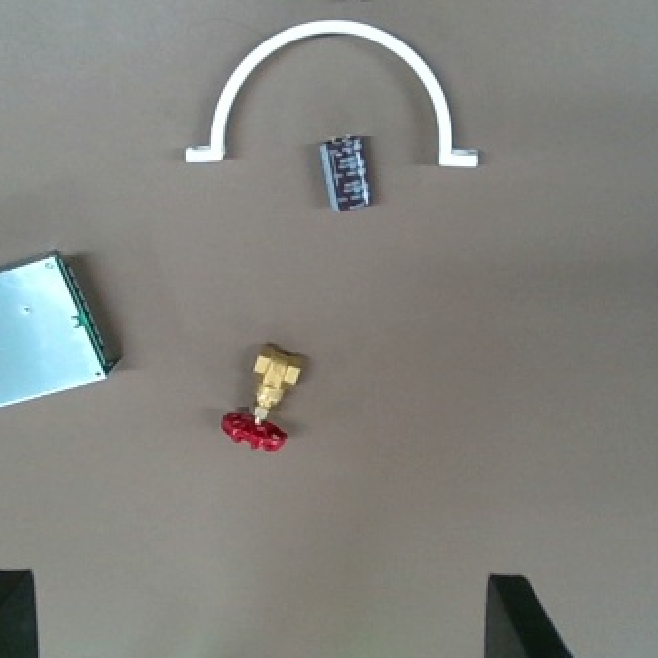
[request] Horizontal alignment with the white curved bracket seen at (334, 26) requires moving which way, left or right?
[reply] Right.
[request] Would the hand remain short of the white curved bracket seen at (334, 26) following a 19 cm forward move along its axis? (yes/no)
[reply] Yes.
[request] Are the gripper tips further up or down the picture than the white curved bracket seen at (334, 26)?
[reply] Down.
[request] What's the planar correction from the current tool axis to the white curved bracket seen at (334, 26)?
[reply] Right: 2.7 cm; up: 22.5 cm.
